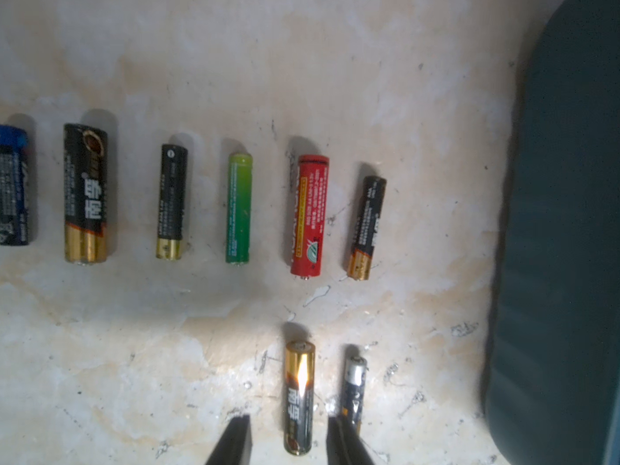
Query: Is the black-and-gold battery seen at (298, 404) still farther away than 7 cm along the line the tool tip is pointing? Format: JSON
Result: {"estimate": false}
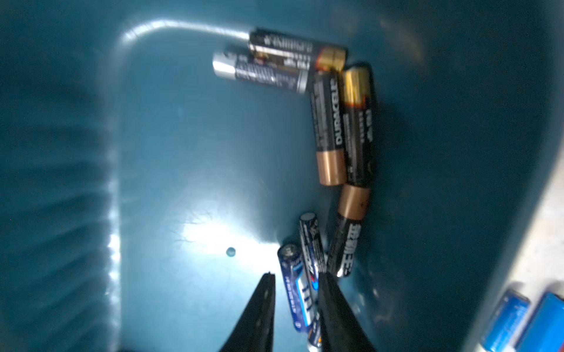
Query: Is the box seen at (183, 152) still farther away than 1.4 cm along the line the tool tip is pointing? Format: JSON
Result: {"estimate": true}
